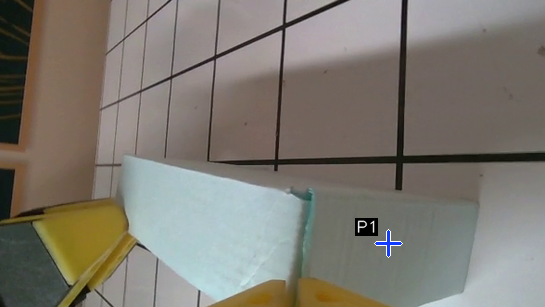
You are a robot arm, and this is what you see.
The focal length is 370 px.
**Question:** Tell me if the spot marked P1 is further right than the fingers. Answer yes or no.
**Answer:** yes

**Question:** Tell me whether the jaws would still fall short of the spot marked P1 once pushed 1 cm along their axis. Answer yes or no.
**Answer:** yes

